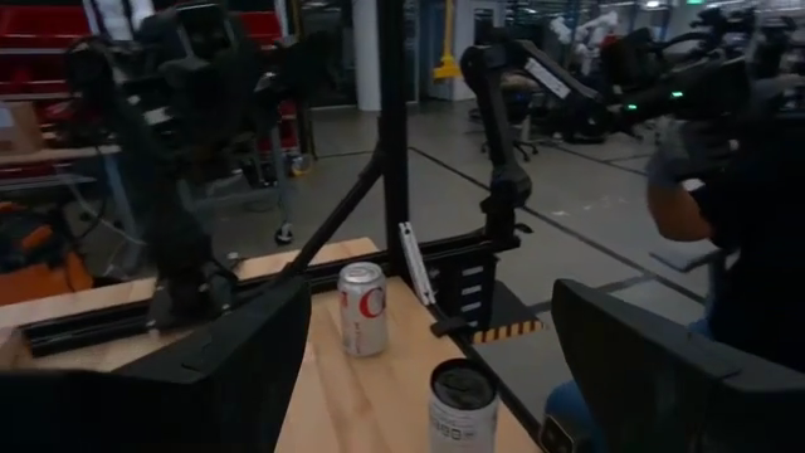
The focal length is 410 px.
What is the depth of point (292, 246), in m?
2.78
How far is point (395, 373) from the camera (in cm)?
54.8
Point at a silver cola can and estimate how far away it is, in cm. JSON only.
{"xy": [361, 278], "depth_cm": 53.7}
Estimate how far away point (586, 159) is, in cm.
500.4
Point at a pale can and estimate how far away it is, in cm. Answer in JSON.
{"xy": [466, 402], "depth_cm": 30.9}
